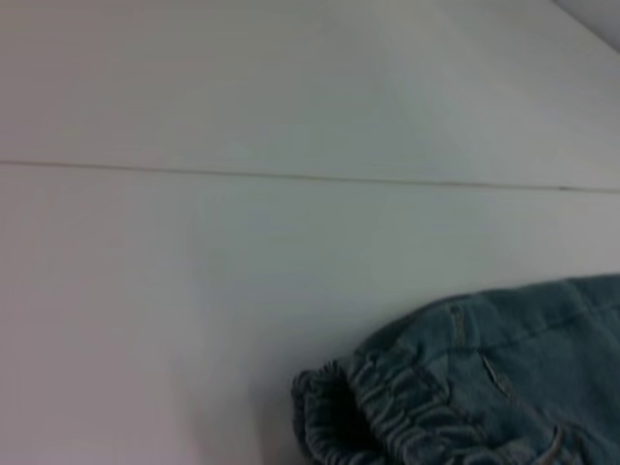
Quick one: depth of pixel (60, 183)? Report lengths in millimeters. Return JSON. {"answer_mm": 337}
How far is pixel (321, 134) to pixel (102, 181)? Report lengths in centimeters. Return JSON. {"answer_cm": 19.3}
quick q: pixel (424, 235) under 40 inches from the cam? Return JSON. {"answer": true}
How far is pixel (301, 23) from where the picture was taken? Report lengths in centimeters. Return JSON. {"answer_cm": 64.2}
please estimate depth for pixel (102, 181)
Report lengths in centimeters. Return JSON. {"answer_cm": 35.0}
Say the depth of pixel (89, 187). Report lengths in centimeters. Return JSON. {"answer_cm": 34.3}
